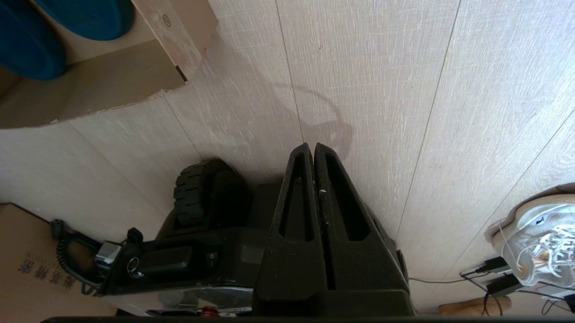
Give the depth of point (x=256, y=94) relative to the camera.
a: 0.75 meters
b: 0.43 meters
b
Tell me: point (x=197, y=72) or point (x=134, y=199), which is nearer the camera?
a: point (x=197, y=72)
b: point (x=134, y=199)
a
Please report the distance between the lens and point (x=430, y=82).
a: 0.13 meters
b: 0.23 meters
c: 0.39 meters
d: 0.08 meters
c
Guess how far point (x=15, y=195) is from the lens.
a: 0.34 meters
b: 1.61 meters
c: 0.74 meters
c
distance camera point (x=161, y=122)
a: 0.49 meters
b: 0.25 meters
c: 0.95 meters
a
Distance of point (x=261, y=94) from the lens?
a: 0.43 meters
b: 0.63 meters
a
